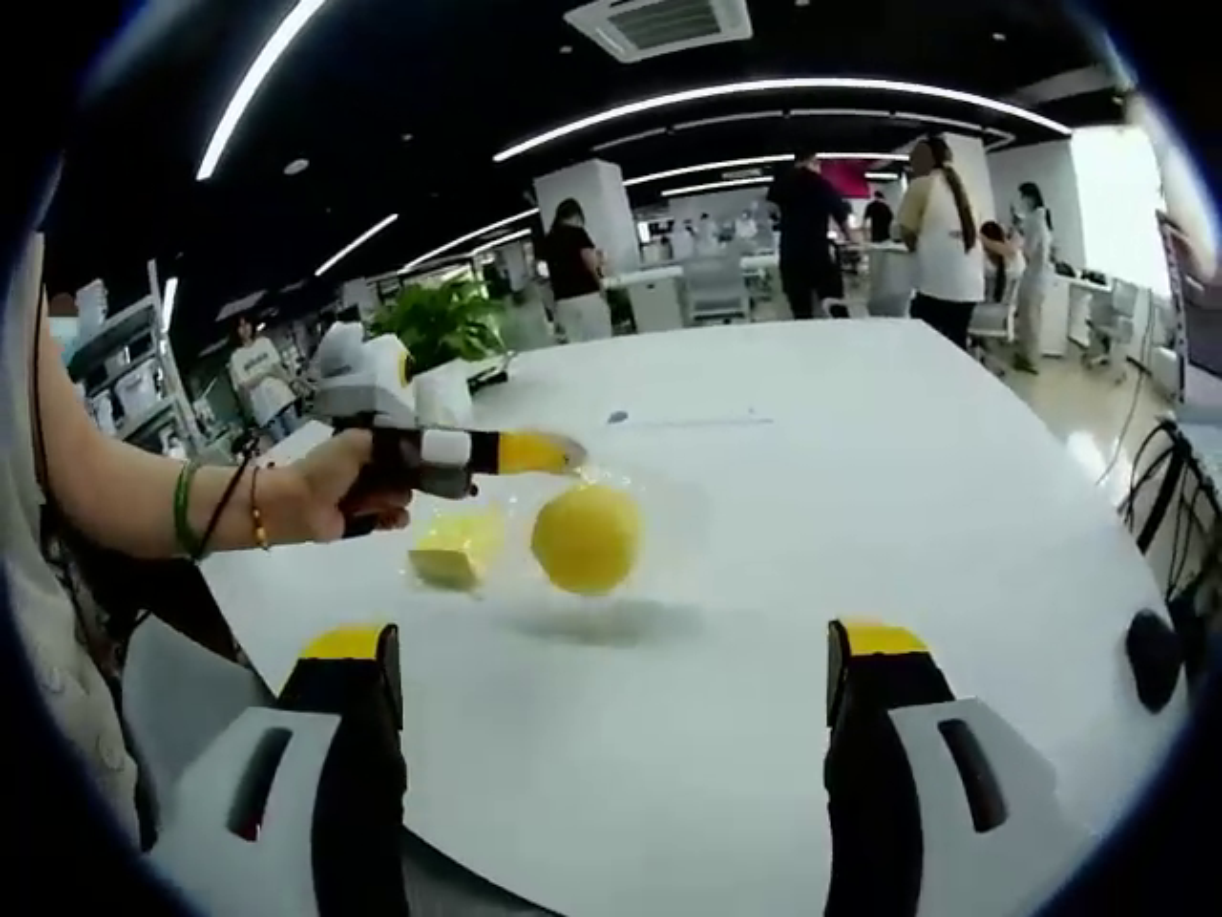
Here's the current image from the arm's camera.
**Question:** Range to the round yellow silicone sample?
[A] 16 cm
[B] 26 cm
[C] 6 cm
[D] 9 cm
**Answer:** [B]

**Question:** In the real world, how wide is the round yellow silicone sample?
[A] 5 cm
[B] 7 cm
**Answer:** [B]

**Question:** Which is the closer of the two, the soft yellow block seen at (461, 545) or the potted green plant?
[A] the potted green plant
[B] the soft yellow block
**Answer:** [B]

